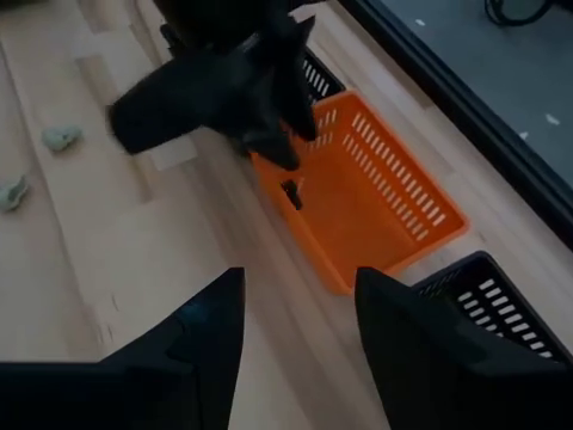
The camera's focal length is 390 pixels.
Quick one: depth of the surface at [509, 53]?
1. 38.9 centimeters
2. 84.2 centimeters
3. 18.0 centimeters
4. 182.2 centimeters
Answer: 4.
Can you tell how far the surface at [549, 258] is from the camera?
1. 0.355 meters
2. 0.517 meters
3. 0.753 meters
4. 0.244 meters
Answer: 1.
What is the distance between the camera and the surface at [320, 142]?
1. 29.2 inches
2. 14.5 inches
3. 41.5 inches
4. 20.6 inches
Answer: 2.
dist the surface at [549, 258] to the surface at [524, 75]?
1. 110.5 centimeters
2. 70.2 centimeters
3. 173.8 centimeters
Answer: 3.
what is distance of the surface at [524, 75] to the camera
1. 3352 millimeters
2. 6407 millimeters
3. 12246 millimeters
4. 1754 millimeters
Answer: 4.
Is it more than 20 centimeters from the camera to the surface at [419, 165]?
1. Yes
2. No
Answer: 1.
